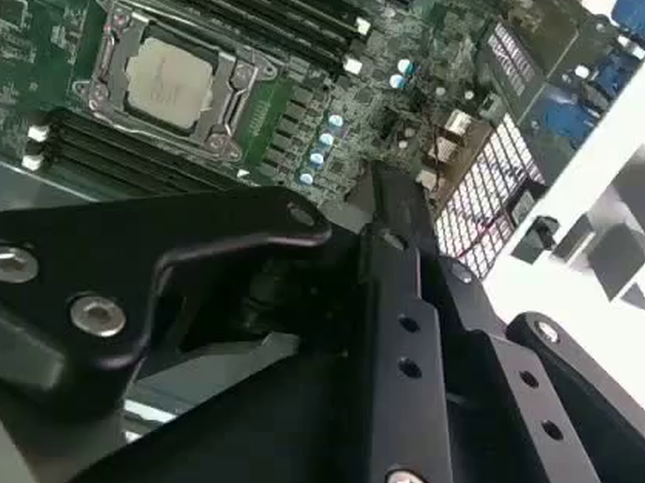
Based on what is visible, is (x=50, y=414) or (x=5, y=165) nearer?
(x=50, y=414)

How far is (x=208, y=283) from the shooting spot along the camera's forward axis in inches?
4.01

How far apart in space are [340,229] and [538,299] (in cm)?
34.7

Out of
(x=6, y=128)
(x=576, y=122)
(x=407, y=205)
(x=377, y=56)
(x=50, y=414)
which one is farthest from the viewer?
(x=6, y=128)

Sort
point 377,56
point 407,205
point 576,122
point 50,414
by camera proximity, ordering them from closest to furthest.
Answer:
point 50,414
point 407,205
point 576,122
point 377,56

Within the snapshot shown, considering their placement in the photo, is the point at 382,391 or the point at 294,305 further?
the point at 294,305

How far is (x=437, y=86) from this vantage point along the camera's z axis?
336mm

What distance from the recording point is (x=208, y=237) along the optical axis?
0.10 m

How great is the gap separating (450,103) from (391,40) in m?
0.05

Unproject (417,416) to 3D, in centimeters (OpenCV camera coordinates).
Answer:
(1.2, 2.2, 7.7)

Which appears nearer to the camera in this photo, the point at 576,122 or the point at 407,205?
the point at 407,205

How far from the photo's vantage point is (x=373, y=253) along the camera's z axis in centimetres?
11.3

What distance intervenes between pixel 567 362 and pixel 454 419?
3.1 centimetres

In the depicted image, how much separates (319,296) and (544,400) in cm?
4.5

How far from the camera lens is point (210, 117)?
350mm

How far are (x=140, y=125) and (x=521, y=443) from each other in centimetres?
32.2

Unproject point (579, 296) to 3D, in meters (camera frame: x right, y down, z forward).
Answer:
(0.184, 0.039, 0.430)

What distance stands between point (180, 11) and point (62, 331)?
0.29 meters

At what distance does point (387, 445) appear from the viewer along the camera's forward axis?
0.07m

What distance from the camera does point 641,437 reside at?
0.321 ft

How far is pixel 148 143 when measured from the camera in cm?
36.8

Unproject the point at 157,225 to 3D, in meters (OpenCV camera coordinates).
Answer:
(-0.025, -0.003, 0.095)

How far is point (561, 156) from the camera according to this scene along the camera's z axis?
0.678 feet
